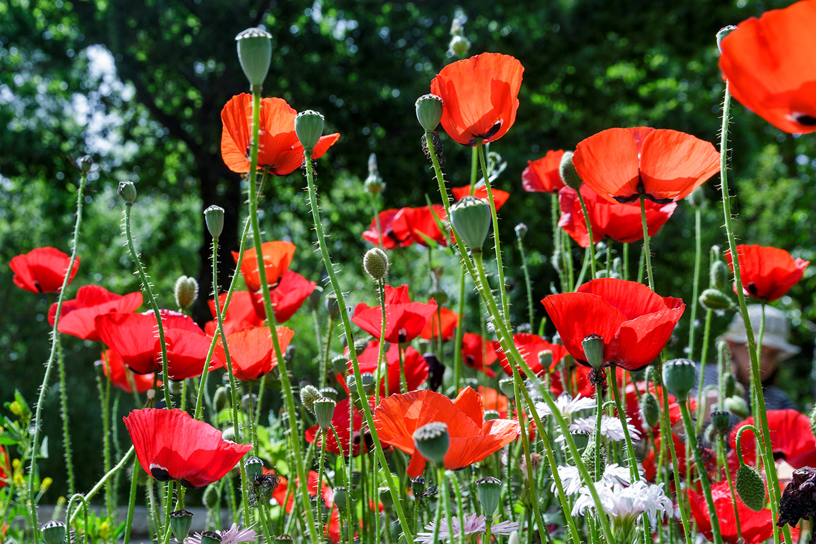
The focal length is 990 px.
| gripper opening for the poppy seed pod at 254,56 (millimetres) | 15 |
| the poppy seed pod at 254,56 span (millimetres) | 28 |
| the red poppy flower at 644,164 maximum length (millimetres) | 89 |
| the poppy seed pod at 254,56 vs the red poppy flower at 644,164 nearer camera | poppy seed pod |
